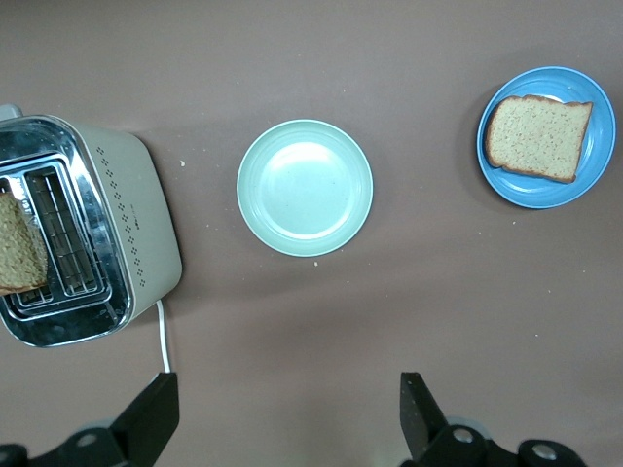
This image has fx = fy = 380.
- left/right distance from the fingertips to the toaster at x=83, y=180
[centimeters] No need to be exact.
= left by 23
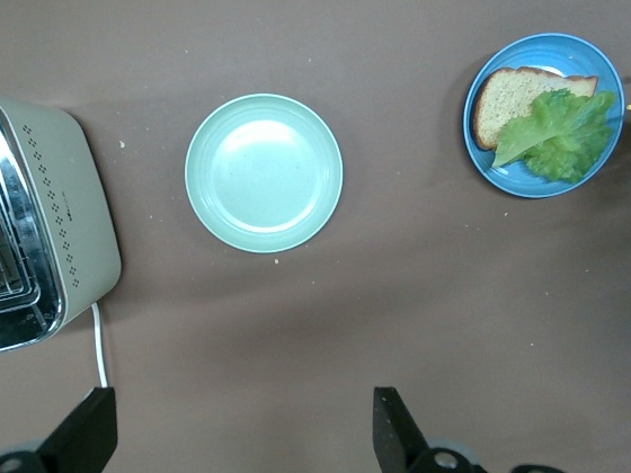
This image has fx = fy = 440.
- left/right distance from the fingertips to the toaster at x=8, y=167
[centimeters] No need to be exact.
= left by 23
